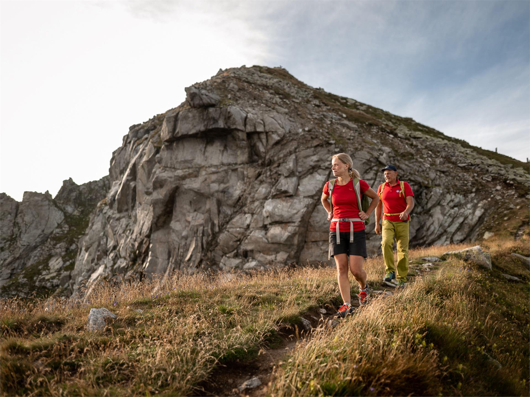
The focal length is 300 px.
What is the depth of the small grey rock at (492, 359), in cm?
428.9
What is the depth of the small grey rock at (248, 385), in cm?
337.7
